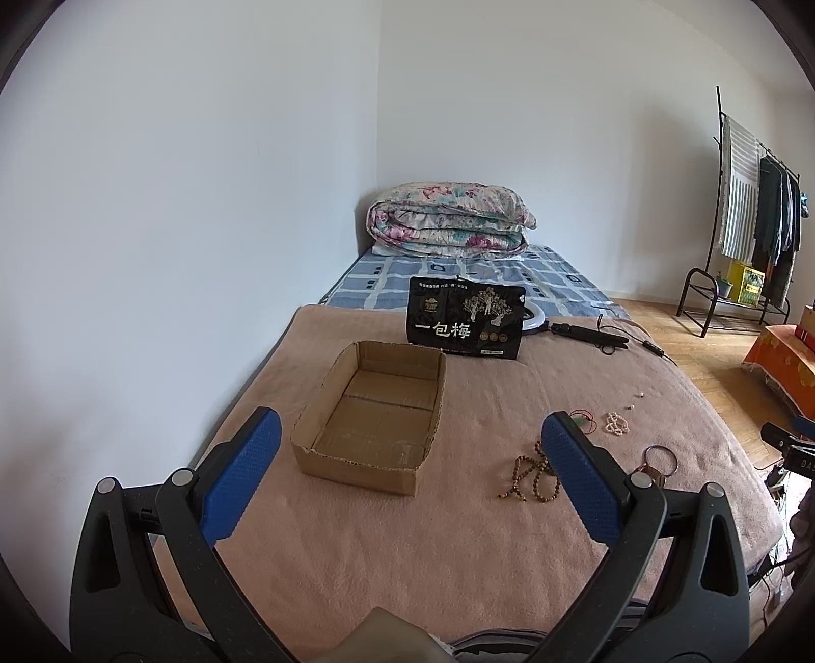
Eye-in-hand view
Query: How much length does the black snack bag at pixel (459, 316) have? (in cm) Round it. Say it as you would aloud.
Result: Twenty-three centimetres.
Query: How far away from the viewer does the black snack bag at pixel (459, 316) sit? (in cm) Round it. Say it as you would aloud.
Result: Sixty-two centimetres.
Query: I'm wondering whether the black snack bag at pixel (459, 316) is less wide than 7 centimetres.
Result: Nope.
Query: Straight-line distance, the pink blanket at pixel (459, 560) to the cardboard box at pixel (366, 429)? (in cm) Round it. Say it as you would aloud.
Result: Twenty-three centimetres.
